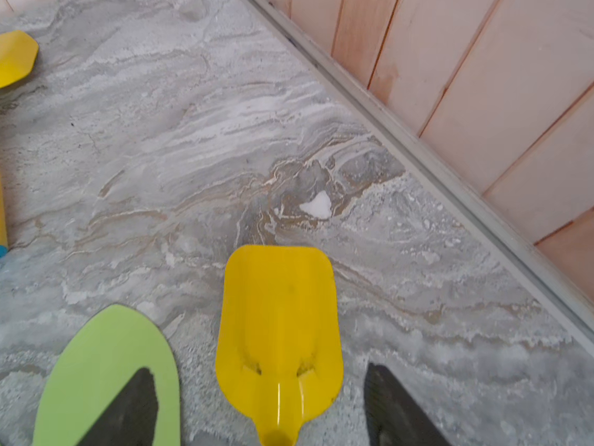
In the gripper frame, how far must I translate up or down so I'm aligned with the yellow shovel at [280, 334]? Down by 5.7 cm.
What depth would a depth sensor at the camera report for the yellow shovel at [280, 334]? 18.1 cm.
